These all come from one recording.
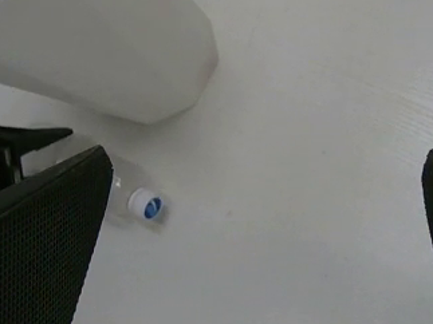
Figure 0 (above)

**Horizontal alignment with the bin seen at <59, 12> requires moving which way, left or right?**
Confirmed: left.

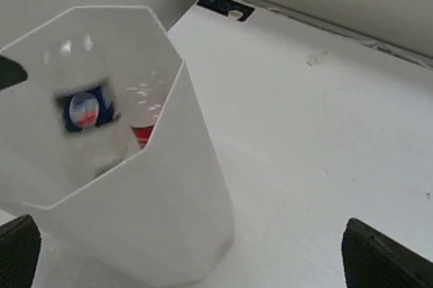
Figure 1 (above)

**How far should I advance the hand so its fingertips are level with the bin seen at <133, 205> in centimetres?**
16.5 cm.

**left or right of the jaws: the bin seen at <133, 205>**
Left, that's it.

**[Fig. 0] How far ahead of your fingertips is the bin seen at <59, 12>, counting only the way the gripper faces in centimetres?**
About 22.4 cm along the axis.

